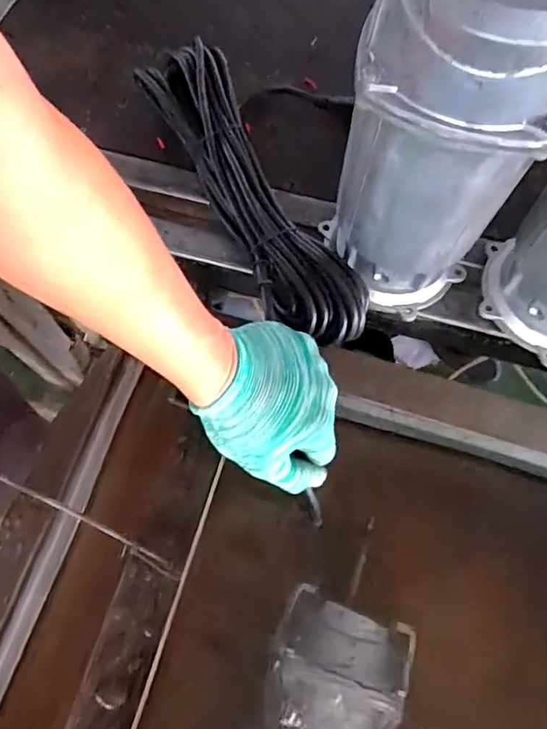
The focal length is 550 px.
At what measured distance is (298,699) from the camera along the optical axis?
482mm

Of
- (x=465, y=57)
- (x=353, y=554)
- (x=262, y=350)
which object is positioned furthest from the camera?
(x=353, y=554)

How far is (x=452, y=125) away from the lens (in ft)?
0.93

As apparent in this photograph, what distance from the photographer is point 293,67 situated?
0.76 metres

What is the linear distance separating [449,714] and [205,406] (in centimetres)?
41.9

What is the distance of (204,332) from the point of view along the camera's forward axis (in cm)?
35.2

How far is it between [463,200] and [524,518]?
36.8cm

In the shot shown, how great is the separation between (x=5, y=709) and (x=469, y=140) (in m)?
0.59

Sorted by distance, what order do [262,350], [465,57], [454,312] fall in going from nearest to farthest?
[465,57], [262,350], [454,312]

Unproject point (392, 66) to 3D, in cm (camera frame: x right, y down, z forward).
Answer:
(6.5, -16.4, 28.5)

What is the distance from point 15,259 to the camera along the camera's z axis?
0.26 meters

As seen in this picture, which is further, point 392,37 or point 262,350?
point 262,350

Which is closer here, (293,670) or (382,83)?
(382,83)

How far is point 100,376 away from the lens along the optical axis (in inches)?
19.20

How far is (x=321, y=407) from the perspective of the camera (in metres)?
0.40

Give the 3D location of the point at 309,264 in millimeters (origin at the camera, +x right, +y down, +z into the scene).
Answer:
(31, -87, 464)

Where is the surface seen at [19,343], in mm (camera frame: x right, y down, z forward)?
(-474, -43, 1010)

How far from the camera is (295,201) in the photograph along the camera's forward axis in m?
0.55

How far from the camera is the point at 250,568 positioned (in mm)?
593

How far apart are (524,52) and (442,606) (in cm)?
53.0

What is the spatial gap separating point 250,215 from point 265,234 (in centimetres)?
2.8

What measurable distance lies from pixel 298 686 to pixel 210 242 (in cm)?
40.0

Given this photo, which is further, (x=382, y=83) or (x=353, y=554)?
(x=353, y=554)
